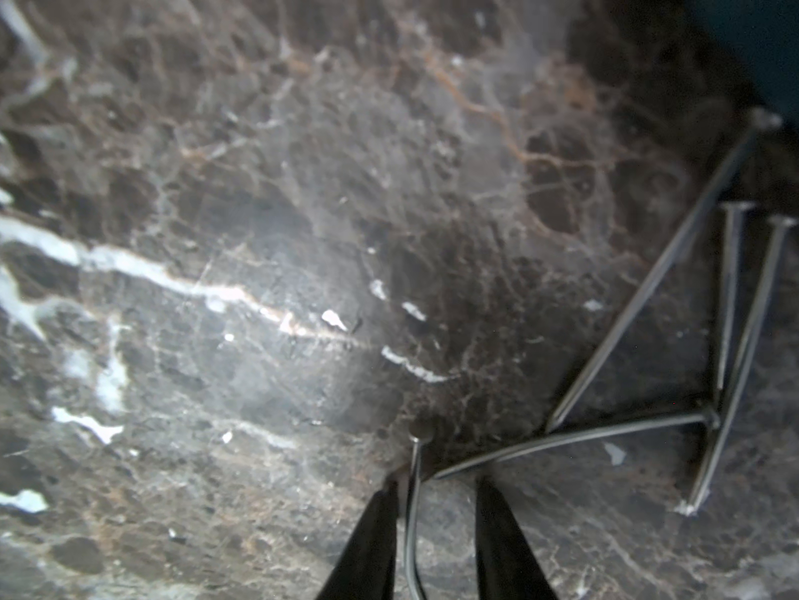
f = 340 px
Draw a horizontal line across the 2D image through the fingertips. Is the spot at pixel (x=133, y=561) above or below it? Below.
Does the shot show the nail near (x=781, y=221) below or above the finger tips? Above.
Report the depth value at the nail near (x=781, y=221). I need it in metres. Approximately 0.069 metres.
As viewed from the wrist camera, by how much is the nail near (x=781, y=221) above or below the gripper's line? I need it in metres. 0.072 metres up.
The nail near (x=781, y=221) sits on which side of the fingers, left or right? Right.
